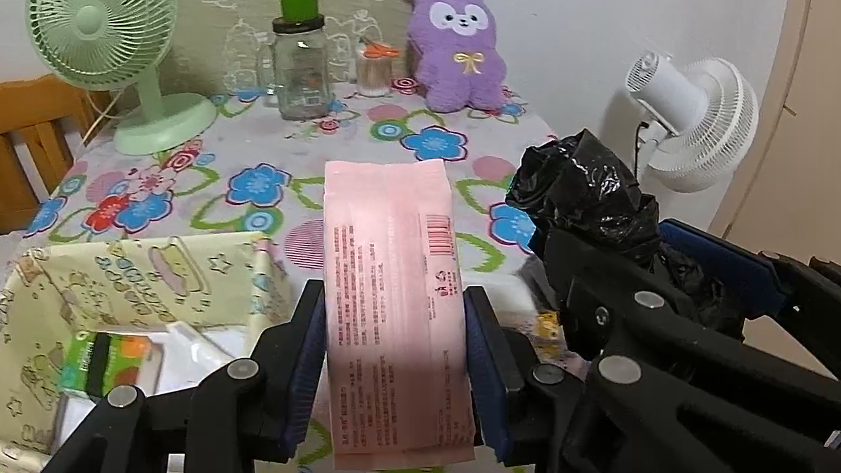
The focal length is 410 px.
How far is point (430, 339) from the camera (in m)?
0.106
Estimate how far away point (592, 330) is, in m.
0.092
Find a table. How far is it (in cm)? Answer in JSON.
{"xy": [388, 148], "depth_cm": 50.5}
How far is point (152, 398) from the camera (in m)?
0.069
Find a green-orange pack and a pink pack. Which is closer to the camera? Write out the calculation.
Green-orange pack: at (104, 359), depth ≈ 21.7 cm
Pink pack: at (395, 308), depth ≈ 10.8 cm
Comparison: 10.8 < 21.7
Closer: pink pack
